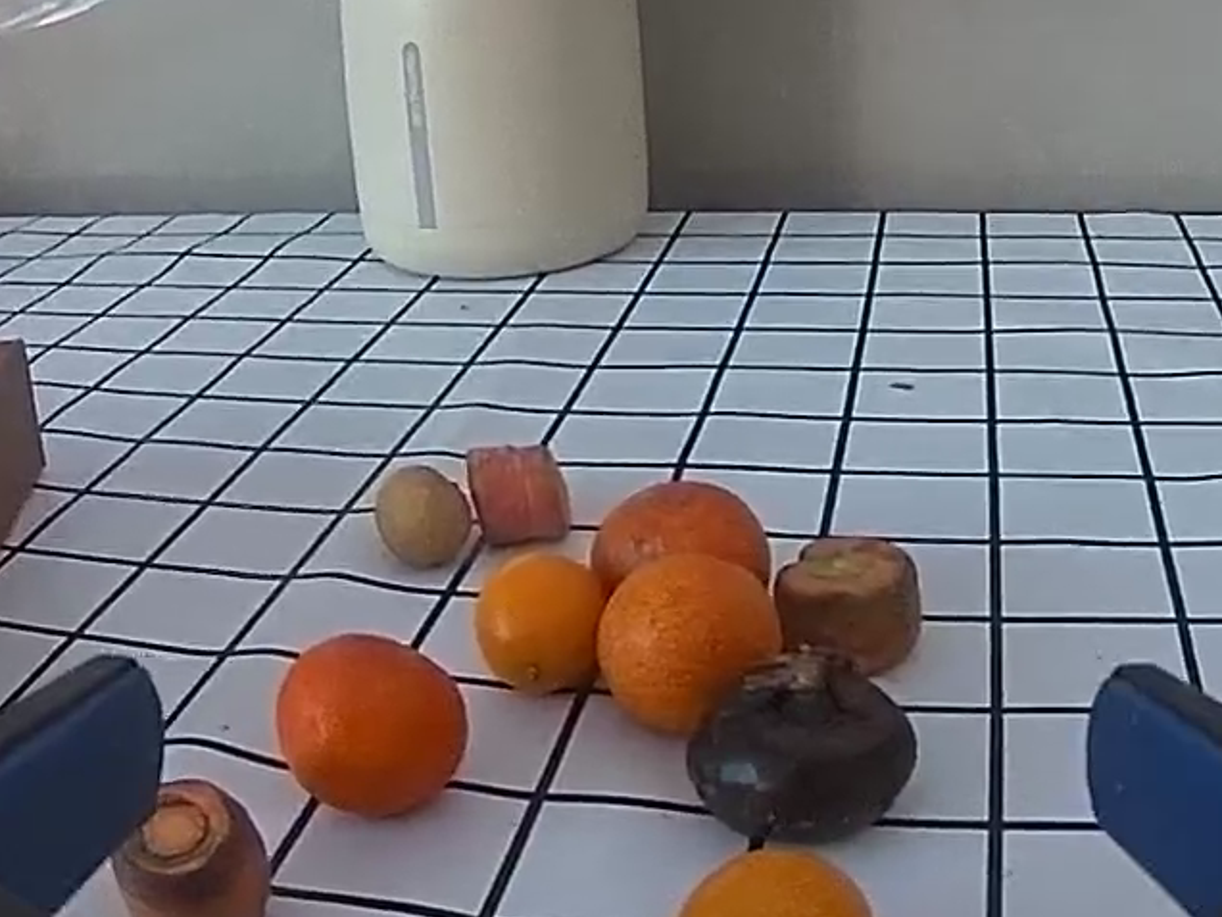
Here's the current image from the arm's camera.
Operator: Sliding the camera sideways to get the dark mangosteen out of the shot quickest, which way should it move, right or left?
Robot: left
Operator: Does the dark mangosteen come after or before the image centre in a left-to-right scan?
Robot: after
